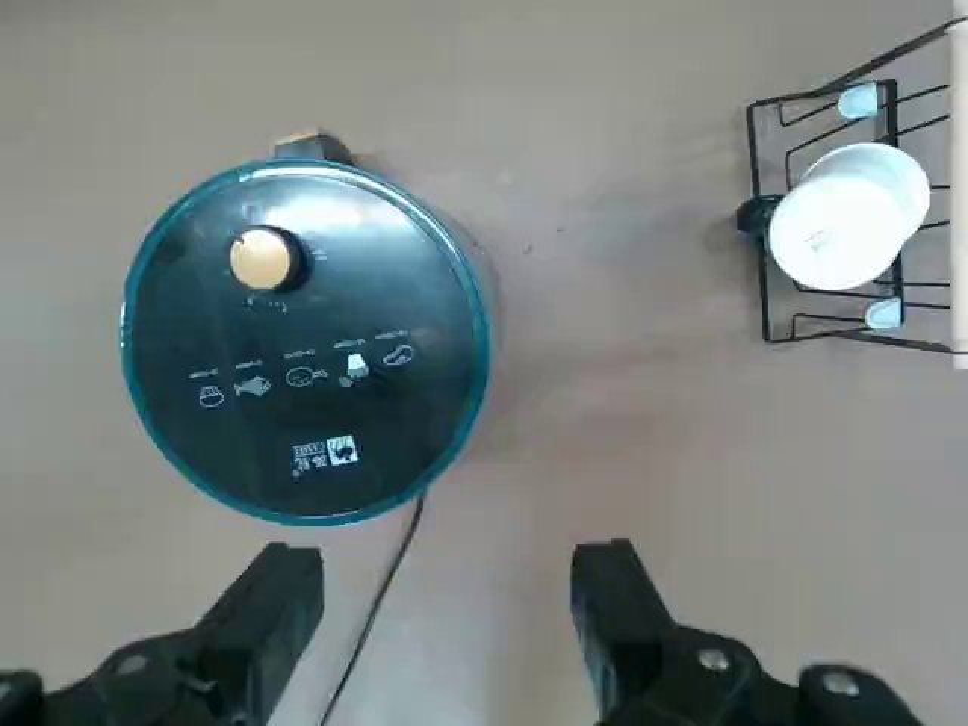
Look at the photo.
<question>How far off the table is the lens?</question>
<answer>58.4 cm</answer>
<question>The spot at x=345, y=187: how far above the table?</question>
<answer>25.9 cm</answer>
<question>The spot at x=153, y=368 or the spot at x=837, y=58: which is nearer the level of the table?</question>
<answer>The spot at x=837, y=58</answer>
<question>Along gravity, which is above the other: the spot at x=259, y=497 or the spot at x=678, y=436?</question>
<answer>The spot at x=259, y=497</answer>
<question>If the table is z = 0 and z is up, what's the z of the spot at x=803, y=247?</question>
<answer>12.9 cm</answer>
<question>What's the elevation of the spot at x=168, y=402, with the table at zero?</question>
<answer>26.2 cm</answer>
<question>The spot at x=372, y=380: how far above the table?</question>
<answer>26.1 cm</answer>
